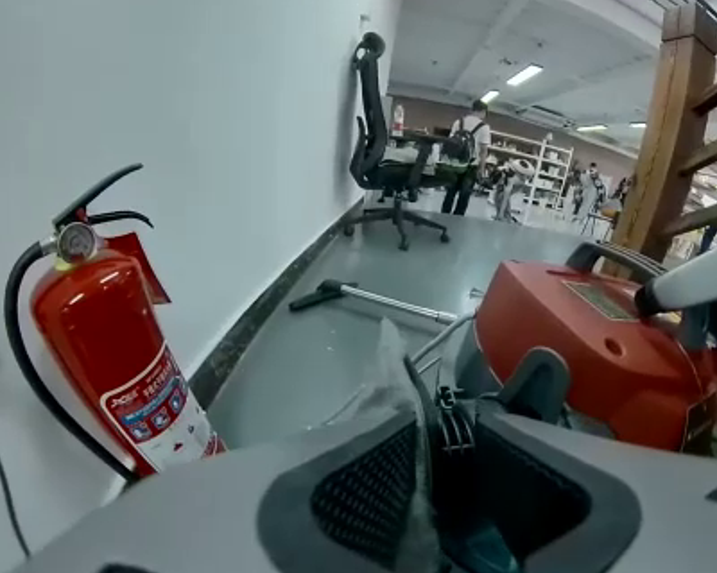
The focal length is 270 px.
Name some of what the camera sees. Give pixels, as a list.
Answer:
- thin translucent plastic film (397, 400)

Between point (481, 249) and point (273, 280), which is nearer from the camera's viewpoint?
point (273, 280)

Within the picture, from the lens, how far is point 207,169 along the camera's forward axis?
52.3 cm

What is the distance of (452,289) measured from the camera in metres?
1.091

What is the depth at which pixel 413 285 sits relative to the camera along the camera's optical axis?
110.8 centimetres

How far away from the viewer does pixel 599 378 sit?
0.099 meters

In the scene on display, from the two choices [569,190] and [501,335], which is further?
[569,190]

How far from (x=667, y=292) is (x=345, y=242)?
149.9 cm

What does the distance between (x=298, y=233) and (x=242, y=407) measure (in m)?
0.687

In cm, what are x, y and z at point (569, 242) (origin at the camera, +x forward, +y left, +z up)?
(204.5, -198.2, 44.1)

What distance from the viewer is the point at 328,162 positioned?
1.303 meters

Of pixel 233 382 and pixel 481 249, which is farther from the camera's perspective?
pixel 481 249

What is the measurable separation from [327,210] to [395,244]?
427 millimetres

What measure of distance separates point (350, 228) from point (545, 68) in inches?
176.78

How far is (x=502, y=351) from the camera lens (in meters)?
0.167

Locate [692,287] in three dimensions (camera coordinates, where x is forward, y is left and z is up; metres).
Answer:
(0.081, -0.192, -0.001)

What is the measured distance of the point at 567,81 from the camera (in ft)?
9.793

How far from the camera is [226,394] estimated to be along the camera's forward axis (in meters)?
0.600
